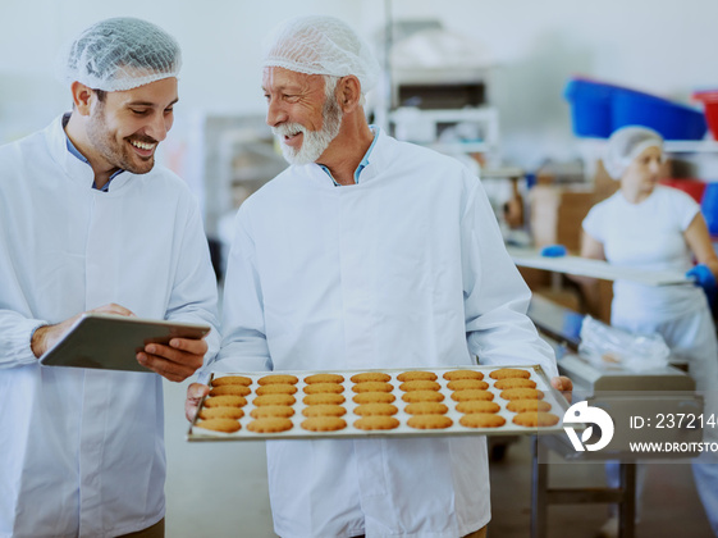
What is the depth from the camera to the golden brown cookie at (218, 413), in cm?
139.7
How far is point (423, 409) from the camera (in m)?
1.459
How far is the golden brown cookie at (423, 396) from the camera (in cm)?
150.4
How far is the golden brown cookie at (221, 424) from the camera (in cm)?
134.1
